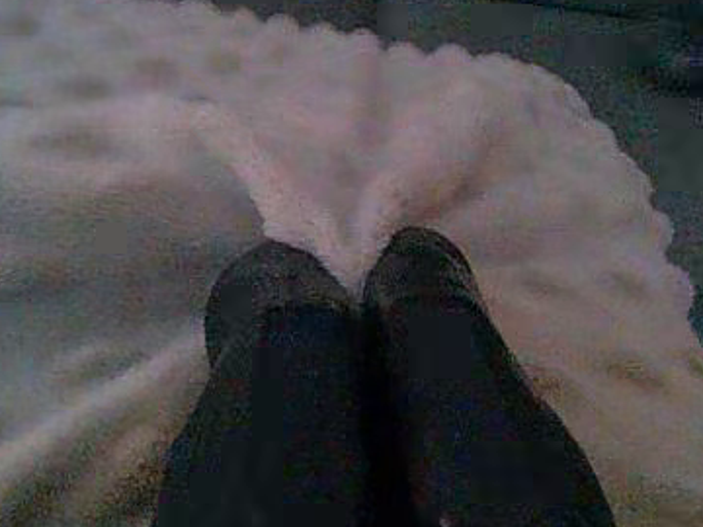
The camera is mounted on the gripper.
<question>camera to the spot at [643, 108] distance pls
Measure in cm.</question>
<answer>55.8 centimetres</answer>
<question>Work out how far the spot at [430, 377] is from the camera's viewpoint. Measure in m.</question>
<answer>0.068 metres</answer>
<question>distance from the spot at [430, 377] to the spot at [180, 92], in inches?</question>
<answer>3.7 inches</answer>
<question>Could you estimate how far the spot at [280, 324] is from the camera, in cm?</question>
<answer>7.1 centimetres</answer>
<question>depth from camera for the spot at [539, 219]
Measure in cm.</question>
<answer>13.9 centimetres</answer>
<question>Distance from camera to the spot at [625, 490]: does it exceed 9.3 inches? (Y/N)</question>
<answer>N</answer>
